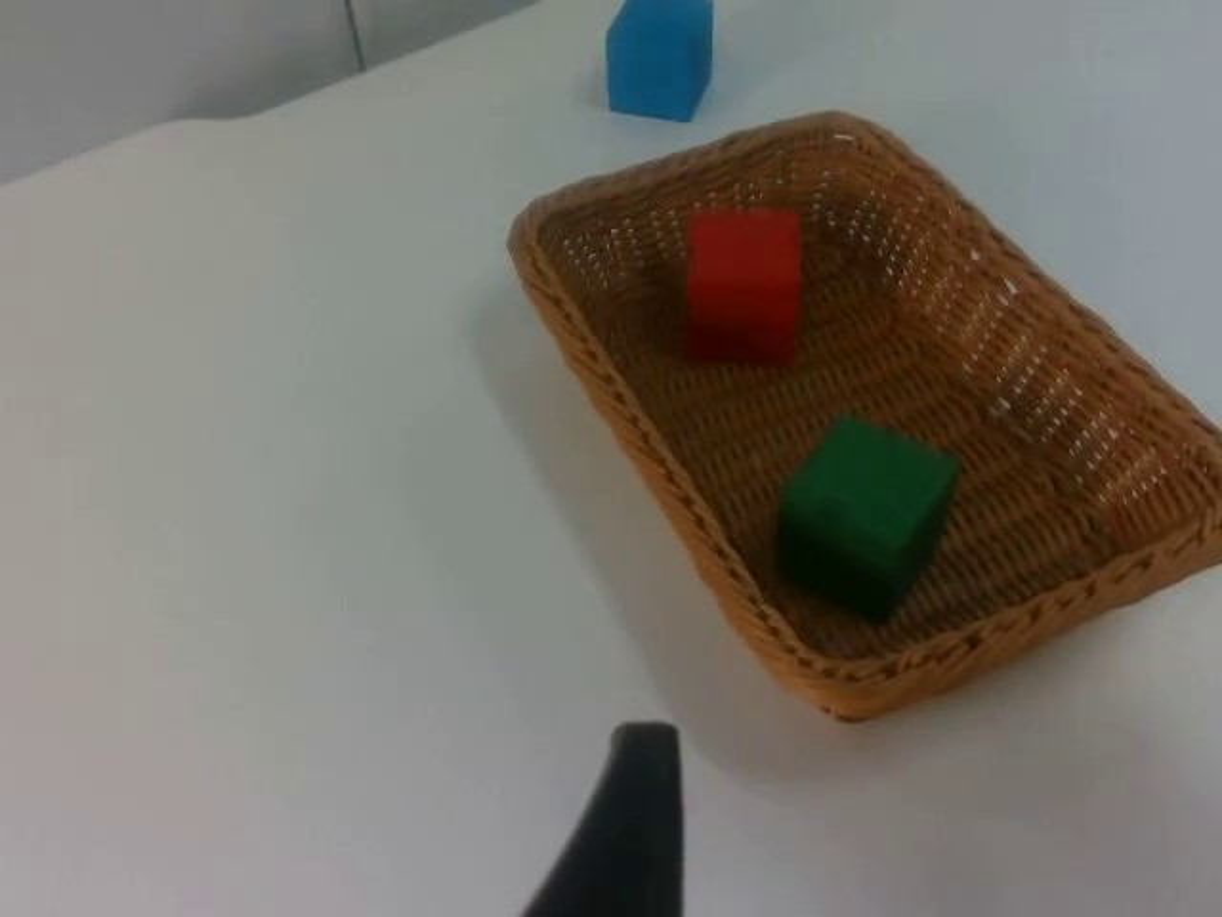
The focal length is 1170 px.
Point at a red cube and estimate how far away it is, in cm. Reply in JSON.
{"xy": [741, 285], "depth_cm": 51.0}
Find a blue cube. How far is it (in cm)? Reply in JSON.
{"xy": [663, 54], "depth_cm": 66.0}
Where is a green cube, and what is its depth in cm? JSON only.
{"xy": [865, 512], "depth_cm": 42.1}
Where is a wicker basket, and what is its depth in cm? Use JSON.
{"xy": [631, 411], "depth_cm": 45.9}
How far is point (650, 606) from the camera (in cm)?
47.2
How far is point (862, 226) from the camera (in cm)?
58.0
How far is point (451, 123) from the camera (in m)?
0.703
